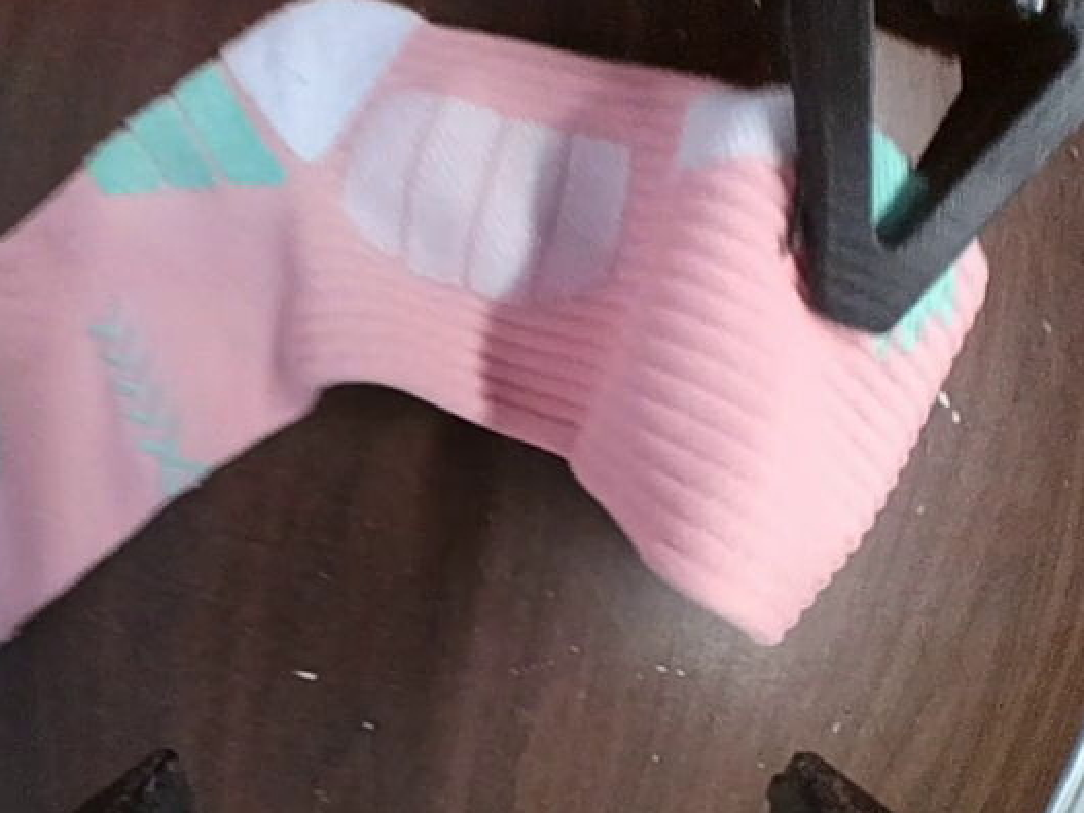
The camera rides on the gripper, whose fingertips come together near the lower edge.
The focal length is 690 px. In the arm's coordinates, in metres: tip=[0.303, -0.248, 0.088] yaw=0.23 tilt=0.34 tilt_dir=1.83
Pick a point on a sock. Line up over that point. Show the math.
Sock: at (515, 233)
Where the gripper would land: (486, 626)
Offset right in the image: about 0.006 m
Offset up in the image: about 0.092 m
Image right, in the arm's axes = (cos(yaw), sin(yaw)) = (cos(0.23), sin(0.23)) = (0.974, 0.228)
Image up, in the arm's axes = (-sin(yaw), cos(yaw)) = (-0.228, 0.974)
Move = offset right * image right + offset up * image up = 0.006 * (0.974, 0.228) + 0.092 * (-0.228, 0.974) = (-0.015, 0.091) m
Target = tip + move = (0.303, -0.248) + (-0.015, 0.091) = (0.288, -0.157) m
Length of the move = sqrt((-0.015)^2 + 0.091^2) = 0.092 m
Lined up before moving (within 0.02 m)? 0.092 >= 0.02, so no
